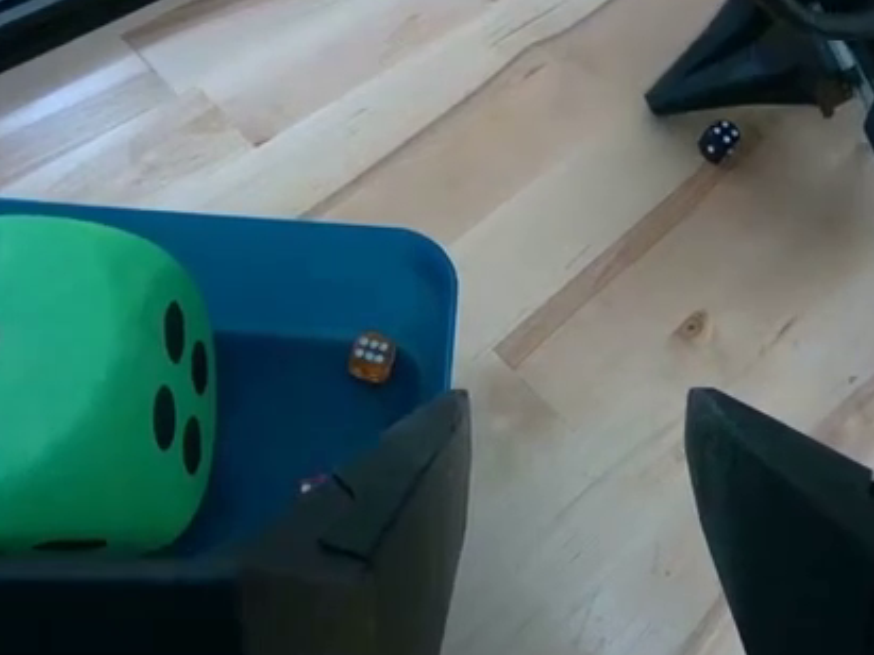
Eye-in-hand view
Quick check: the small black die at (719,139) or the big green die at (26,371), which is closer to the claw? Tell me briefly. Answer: The big green die is nearest.
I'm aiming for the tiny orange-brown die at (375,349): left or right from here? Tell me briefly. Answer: left
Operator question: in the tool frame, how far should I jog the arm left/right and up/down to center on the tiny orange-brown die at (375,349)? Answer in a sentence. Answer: It's 2.4 inches left and 1.8 inches down in the gripper's frame.
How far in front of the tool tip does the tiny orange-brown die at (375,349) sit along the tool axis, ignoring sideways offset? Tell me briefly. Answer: About 4.9 inches, forward only.
